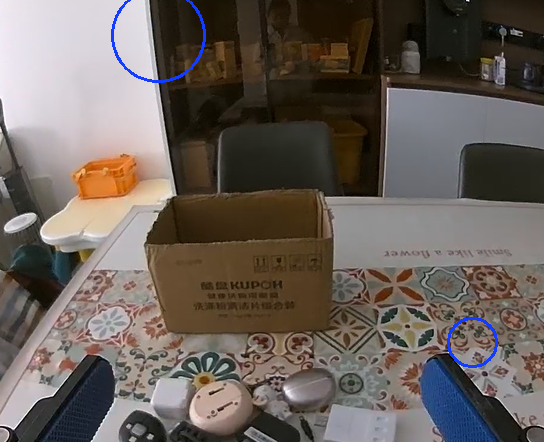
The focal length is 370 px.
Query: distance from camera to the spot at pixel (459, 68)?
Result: About 55.2 inches.
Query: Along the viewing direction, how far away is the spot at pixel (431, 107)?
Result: It's roughly 46.1 inches from the lens.
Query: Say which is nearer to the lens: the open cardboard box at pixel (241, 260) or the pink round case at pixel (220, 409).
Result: The pink round case is closest.
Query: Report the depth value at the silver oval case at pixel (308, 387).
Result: 15.0 inches, roughly.
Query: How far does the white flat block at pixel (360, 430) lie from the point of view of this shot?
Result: Maybe 13.2 inches.
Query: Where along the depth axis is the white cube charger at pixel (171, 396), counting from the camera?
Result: It's roughly 14.7 inches from the lens.
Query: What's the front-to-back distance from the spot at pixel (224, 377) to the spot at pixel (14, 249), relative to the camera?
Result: By about 39.9 inches.
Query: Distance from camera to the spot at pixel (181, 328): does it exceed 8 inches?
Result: yes
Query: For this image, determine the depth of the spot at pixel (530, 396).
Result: The depth is 13.5 inches.
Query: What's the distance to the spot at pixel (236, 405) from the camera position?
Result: Its depth is about 13.9 inches.
